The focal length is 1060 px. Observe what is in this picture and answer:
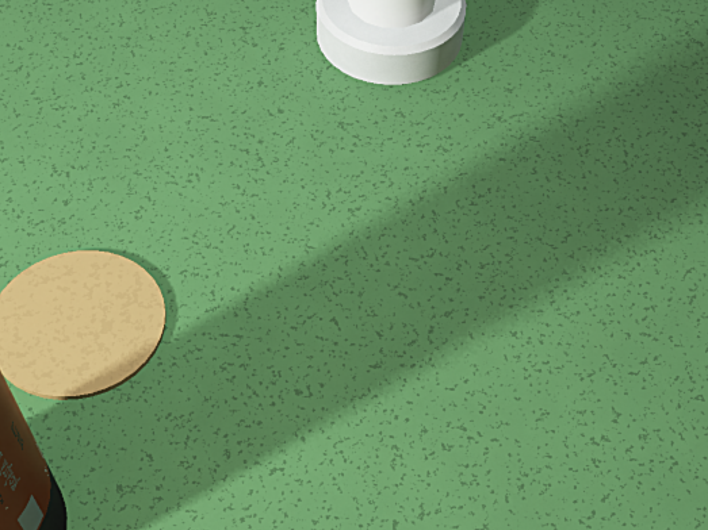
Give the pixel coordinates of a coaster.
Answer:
(76, 325)

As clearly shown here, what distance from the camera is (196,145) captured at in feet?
2.307

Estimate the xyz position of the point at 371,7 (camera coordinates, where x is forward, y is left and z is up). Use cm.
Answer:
(71.3, -1.2, 17.2)

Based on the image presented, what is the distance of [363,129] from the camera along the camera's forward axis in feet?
2.344

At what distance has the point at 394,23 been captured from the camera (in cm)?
72.0

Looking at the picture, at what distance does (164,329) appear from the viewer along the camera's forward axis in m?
0.617

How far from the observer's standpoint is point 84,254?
0.643 metres

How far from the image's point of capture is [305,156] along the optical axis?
0.699 meters

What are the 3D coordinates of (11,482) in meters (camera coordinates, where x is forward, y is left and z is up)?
(0.460, 0.148, -0.094)

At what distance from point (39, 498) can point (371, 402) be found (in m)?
0.186

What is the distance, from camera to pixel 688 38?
0.774 m

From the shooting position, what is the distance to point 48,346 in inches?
23.80
